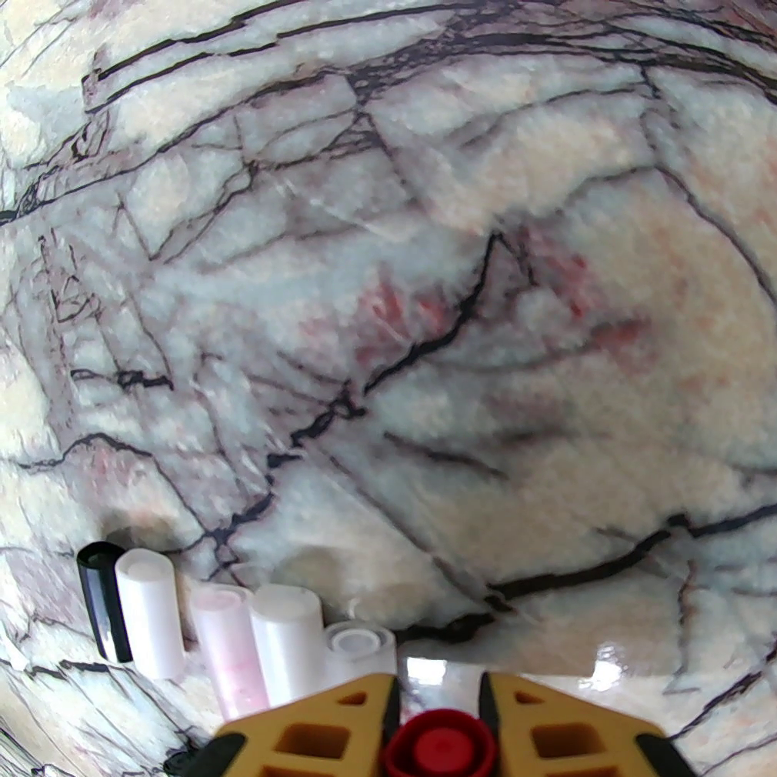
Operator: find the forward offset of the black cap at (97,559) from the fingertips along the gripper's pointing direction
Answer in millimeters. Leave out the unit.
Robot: 16
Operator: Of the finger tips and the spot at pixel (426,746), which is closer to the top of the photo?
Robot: the finger tips
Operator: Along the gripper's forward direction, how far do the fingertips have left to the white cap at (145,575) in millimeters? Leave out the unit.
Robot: 12
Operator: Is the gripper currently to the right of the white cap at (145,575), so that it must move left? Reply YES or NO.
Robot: YES
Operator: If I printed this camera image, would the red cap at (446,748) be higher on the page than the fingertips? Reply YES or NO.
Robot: NO
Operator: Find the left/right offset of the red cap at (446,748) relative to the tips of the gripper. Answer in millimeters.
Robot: left by 2
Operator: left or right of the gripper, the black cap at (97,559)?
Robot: left
